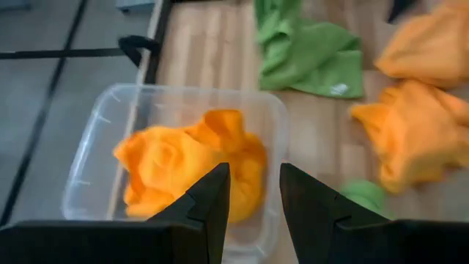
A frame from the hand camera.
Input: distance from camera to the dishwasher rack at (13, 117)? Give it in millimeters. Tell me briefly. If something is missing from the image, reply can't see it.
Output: can't see it
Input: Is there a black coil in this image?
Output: no
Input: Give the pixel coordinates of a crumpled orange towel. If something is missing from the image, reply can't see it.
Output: (183, 158)
